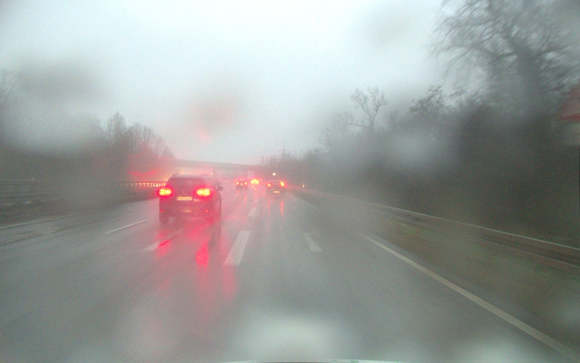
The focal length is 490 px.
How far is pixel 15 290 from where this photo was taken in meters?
6.70

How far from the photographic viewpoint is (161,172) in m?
15.0

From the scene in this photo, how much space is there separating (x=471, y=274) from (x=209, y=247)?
898cm

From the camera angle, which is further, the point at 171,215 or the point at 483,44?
the point at 171,215

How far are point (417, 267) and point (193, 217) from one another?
27.1 ft

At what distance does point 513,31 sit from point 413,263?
14.7 feet

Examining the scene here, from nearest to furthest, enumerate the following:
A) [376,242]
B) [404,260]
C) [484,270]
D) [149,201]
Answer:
[484,270], [404,260], [376,242], [149,201]

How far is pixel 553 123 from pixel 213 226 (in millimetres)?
10830

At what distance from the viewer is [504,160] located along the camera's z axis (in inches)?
269

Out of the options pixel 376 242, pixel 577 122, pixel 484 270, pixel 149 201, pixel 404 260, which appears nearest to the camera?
pixel 577 122

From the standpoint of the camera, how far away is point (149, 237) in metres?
15.0

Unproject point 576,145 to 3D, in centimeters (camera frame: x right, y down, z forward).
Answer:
(319, -35, 551)

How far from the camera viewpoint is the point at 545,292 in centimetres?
685

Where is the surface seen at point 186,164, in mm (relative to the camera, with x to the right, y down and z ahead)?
(-3366, -427, 15134)

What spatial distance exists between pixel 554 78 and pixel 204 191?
10.9 metres

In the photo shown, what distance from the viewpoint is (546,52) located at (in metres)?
6.56

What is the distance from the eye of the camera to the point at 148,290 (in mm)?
6893

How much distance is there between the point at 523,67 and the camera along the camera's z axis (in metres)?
6.68

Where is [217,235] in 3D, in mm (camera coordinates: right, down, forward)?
(-2416, 1674, 15160)

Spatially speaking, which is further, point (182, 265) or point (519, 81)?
point (182, 265)

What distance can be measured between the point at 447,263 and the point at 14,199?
1658 centimetres

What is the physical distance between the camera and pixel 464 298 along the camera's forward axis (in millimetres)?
6732

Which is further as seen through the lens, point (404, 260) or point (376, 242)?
point (376, 242)
